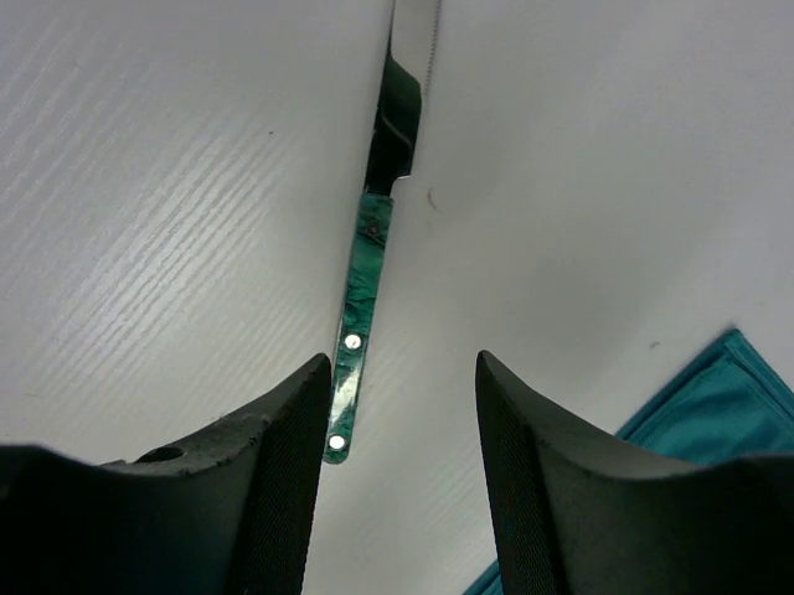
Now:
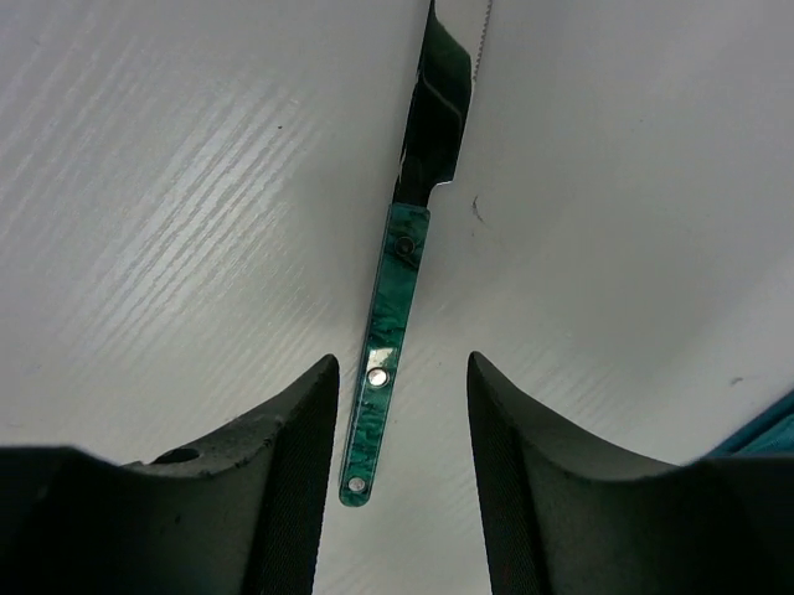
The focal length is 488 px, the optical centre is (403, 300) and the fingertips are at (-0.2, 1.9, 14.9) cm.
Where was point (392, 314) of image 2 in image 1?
[364, 286]
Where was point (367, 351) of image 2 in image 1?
[344, 319]
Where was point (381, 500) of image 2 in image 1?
[359, 454]
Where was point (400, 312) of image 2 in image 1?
[371, 284]
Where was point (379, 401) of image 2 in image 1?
[354, 363]
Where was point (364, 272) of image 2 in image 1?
[339, 252]
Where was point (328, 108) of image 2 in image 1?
[309, 118]
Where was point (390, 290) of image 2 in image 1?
[362, 265]
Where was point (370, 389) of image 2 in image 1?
[346, 353]
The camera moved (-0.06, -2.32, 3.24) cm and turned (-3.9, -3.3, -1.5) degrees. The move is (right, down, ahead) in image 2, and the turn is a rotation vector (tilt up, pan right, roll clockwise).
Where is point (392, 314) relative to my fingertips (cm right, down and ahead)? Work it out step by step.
Same point in image 1: (364, 286)
Lens distortion: small
With the camera's turn undone = (364, 286) rotated by (3.9, 3.3, 1.5) degrees = (393, 252)
Shift in y = 252 − 314 = -62 px
Pixels from centre = 252 − 300 = -48 px
Depth = (focal length × move down − pixels from centre × move ahead) / shift = (488 × (-2.32) − (-48) × 3.24) / (-62) = (-1132.16 − (-155.52)) / (-62) = -976.64 / (-62) = 15.8 cm
Right of the camera = (x − centre x) × depth / focal length = (392 − 403) × 15.8 / 488 = -0.4 cm
Down from the camera = (y − centre y) × depth / focal length = (314 − 300) × 15.8 / 488 = 0.5 cm
Offset = (right, down, depth) − fingertips = (-0.4, 0.5, 15.8) − (-0.2, 1.9, 14.9) = (-0.2, -1.4, 0.9) cm
Would the fingertips close on that exact spot? no
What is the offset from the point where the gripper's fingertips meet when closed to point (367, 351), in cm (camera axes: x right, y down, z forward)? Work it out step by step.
Same point in image 1: (344, 319)
Lens distortion: small
With the camera's turn undone = (344, 319) rotated by (3.9, 3.3, 1.5) degrees = (372, 285)
Shift in y = 285 − 351 = -66 px
Pixels from centre = 285 − 300 = -15 px
Depth = (focal length × move down − pixels from centre × move ahead) / shift = (488 × (-2.32) − (-15) × 3.24) / (-66) = (-1132.16 − (-48.6)) / (-66) = -1083.56 / (-66) = 16.4 cm
Right of the camera = (x − centre x) × depth / focal length = (367 − 403) × 16.4 / 488 = -1.2 cm
Down from the camera = (y − centre y) × depth / focal length = (351 − 300) × 16.4 / 488 = 1.7 cm
Offset = (right, down, depth) − fingertips = (-1.2, 1.7, 16.4) − (-0.2, 1.9, 14.9) = (-1.0, -0.2, 1.5) cm
Would the fingertips close on that exact spot? maybe
